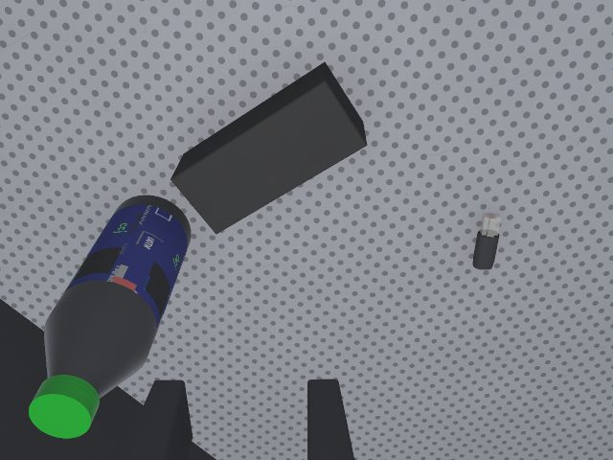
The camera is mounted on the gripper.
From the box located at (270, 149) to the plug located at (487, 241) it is 6.9 inches.
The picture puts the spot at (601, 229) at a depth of 17.5 inches.
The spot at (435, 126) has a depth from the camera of 16.1 inches.
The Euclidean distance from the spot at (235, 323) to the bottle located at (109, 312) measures 7.0 inches.
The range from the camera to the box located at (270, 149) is 14.7 inches.
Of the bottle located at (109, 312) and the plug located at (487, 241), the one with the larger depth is the plug.
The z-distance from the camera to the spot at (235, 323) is 19.5 inches.
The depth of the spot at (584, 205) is 17.2 inches.
